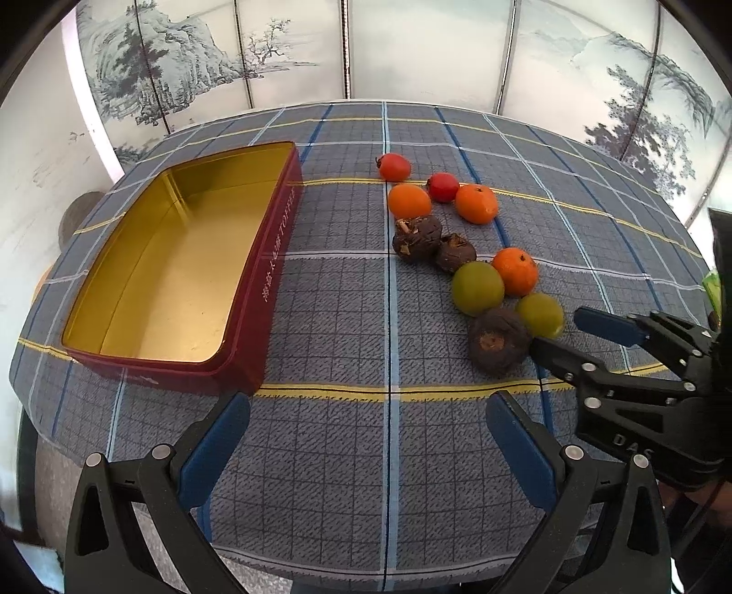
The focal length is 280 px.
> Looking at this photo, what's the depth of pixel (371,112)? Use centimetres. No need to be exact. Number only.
42
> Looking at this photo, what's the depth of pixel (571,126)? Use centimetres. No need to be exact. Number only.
60
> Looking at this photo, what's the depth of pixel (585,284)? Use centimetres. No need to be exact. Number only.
20
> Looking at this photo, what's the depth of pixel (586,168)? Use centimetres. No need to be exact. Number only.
35
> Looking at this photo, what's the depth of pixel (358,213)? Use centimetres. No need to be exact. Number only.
25
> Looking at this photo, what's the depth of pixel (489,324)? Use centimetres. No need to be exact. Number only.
15
